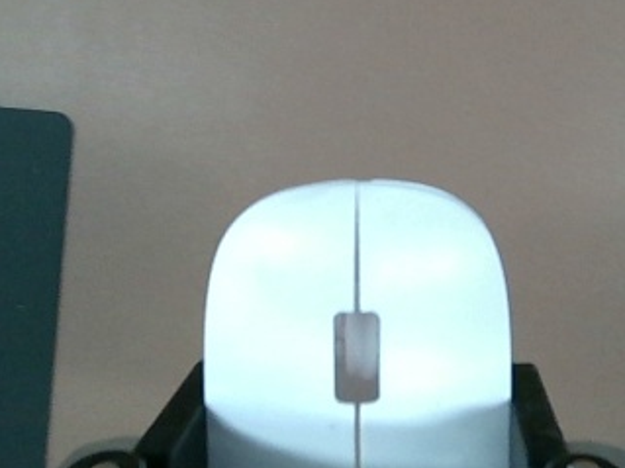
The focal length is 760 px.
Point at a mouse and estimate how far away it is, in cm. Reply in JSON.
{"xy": [359, 304], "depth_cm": 13.7}
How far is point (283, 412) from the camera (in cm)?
13.5
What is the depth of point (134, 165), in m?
0.41
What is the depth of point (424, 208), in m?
0.14
